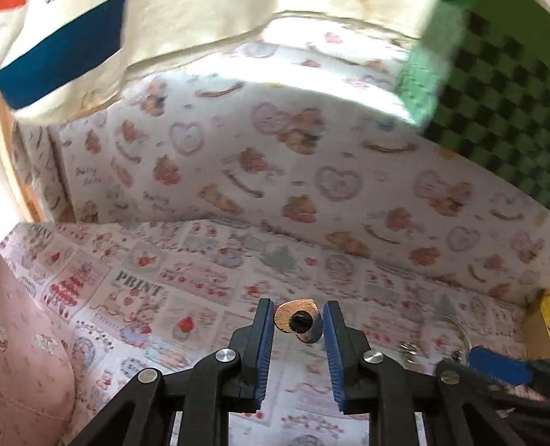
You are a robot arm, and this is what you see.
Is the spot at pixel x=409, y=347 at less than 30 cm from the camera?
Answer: Yes
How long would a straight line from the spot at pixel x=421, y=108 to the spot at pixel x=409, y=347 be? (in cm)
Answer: I'd say 18.3 cm.
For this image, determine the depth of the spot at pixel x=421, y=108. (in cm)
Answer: 13.8 cm from the camera.
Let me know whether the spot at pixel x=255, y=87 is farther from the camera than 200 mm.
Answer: No
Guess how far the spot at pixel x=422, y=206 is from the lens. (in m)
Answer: 0.187 m, roughly.
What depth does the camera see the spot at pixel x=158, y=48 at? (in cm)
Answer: Depth: 7.1 cm.
